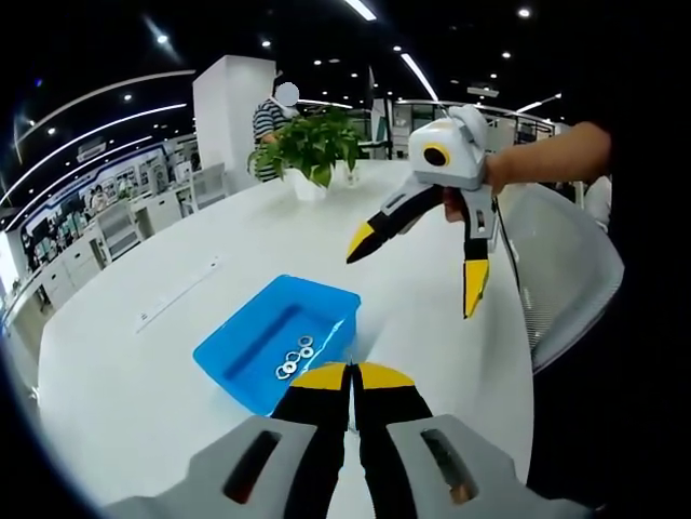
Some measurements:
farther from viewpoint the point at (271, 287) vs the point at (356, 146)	the point at (356, 146)
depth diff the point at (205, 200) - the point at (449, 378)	1.897 m
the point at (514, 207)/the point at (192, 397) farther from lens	the point at (514, 207)
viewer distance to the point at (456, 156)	0.176 m
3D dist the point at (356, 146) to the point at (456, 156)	0.577 m
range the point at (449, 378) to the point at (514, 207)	0.507 m
